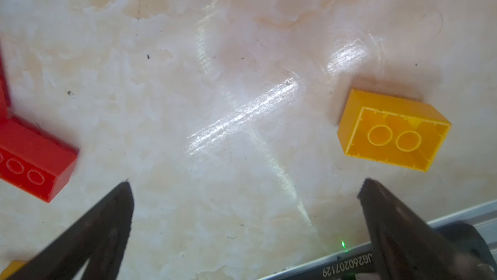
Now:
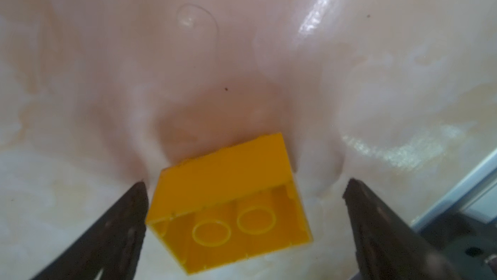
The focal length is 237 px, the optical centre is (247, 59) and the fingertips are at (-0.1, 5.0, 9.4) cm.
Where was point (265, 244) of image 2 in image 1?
[400, 158]
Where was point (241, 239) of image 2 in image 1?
[390, 149]
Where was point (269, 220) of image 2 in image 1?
[414, 145]
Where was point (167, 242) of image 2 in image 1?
[360, 125]
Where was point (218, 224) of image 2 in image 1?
[388, 131]
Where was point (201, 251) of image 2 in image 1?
[364, 143]
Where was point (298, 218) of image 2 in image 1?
[433, 150]
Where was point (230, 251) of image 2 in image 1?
[379, 152]
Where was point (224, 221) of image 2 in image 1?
[392, 131]
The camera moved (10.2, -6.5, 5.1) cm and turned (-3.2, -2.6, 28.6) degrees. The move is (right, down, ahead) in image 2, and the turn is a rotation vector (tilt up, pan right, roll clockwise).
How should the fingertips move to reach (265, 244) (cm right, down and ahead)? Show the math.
Same point in image 1: (400, 158)
Lens distortion: small
Without the rotation = (400, 158) rotated by (3.2, 2.6, -28.6) degrees = (440, 57)
Disparity in y = 57 − 244 = -187 px
Pixels from centre = 57 − 59 = -2 px
Depth = (focal length × move down − pixels from centre × move ahead) ÷ disparity = (237 × (-6.5) − (-2) × 5.1) ÷ (-187) = (-1540.5 − (-10.2)) ÷ (-187) = -1530.3 ÷ (-187) = 8.2 cm
Right of the camera ≈ 0.6 cm
Down from the camera ≈ 6.0 cm
Offset = (right, down, depth) − fingertips = (0.6, 6.0, 8.2) − (-0.1, 5.0, 9.4) = (0.7, 1.0, -1.2) cm
Is that point where the fingertips would close? yes
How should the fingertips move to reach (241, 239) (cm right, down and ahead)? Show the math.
Same point in image 1: (390, 149)
Lens distortion: small
Without the rotation = (390, 149) rotated by (3.2, 2.6, -28.6) degrees = (426, 54)
Disparity in x = 426 − 241 = 185 px
Pixels from centre = 426 − 247 = 179 px
Depth = (focal length × move right − pixels from centre × move ahead) ÷ disparity = (237 × 10.2 − 179 × 5.1) ÷ 185 = (2417.4 − 912.9) ÷ 185 = 1504.5 ÷ 185 = 8.1 cm
Right of the camera ≈ -0.2 cm
Down from the camera ≈ 5.8 cm
Offset = (right, down, depth) − fingertips = (-0.2, 5.8, 8.1) − (-0.1, 5.0, 9.4) = (-0.1, 0.8, -1.3) cm
Is that point where the fingertips would close? yes
